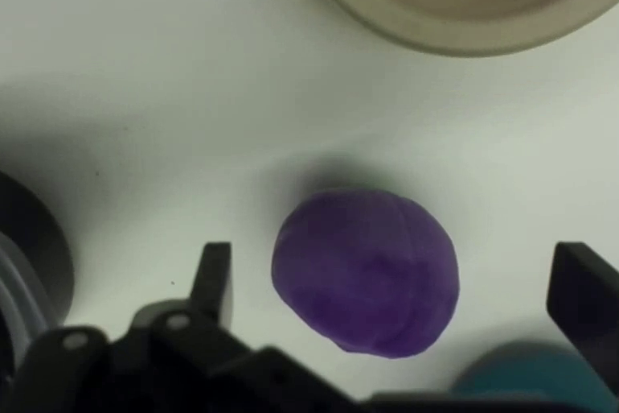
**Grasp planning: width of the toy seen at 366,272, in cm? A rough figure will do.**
8 centimetres

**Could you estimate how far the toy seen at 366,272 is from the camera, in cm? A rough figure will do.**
22 centimetres

